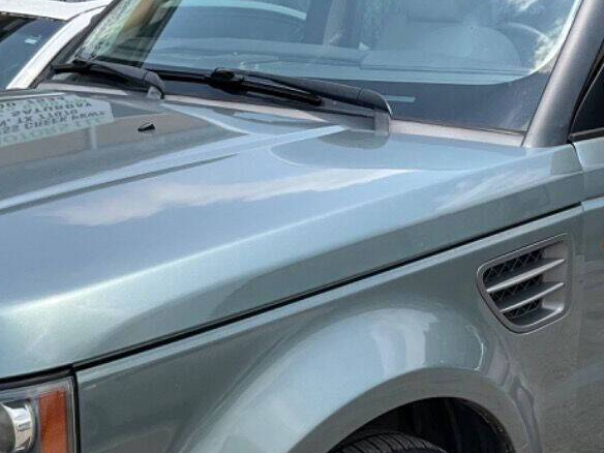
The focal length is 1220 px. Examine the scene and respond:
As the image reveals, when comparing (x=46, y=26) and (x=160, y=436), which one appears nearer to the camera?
(x=160, y=436)

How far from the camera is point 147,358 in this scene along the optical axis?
1798 mm

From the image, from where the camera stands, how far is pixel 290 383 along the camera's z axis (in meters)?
1.96

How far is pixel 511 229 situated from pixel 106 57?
1424 millimetres

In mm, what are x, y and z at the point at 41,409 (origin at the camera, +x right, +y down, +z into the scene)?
(-354, 251, 1708)

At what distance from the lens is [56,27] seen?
6067 millimetres

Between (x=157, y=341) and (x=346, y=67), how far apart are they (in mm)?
1287

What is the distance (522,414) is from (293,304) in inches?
27.8

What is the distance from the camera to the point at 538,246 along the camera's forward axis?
2.48 m

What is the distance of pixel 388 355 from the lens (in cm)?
211

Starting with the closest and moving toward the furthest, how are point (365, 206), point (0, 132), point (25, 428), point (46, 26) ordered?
point (25, 428), point (365, 206), point (0, 132), point (46, 26)

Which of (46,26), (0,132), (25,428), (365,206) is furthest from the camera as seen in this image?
(46,26)

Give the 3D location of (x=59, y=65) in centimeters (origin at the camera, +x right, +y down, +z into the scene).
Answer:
(-67, -44, 350)

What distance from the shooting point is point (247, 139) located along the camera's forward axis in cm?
257

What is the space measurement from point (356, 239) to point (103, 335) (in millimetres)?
529

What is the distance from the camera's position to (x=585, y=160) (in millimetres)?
2633

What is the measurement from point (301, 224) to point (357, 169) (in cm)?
33

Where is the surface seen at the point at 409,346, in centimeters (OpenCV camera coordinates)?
(19, 21, 215)

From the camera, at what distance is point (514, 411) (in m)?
2.43

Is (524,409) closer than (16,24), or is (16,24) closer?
(524,409)

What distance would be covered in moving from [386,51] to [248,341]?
3.95ft

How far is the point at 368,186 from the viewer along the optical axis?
7.40 ft
